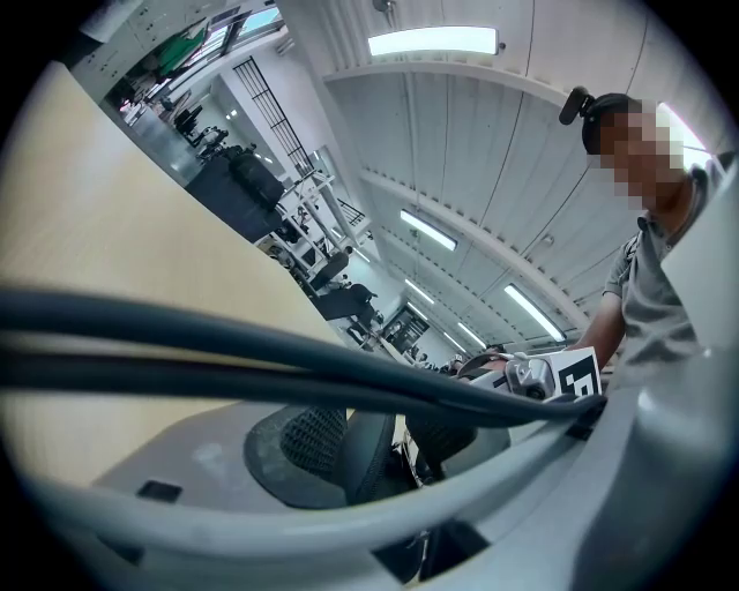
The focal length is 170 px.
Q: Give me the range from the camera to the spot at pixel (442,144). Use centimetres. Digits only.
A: 165.6
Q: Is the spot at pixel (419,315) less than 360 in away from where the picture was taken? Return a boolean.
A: true
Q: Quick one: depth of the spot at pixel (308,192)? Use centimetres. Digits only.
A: 250.8
